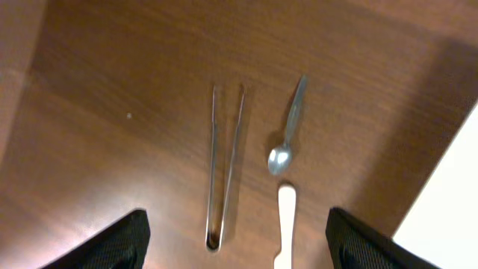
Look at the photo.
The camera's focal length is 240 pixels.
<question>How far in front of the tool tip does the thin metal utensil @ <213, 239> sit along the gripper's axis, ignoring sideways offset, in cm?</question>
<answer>17.6</answer>
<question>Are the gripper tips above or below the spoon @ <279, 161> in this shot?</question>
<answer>Below.</answer>
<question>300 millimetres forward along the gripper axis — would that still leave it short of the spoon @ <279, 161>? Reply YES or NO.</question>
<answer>NO.</answer>
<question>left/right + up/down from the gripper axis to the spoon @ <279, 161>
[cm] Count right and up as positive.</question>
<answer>(5.1, -9.5)</answer>
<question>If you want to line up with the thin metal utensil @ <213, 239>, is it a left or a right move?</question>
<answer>left</answer>
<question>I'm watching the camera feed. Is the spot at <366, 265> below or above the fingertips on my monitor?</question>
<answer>Below.</answer>
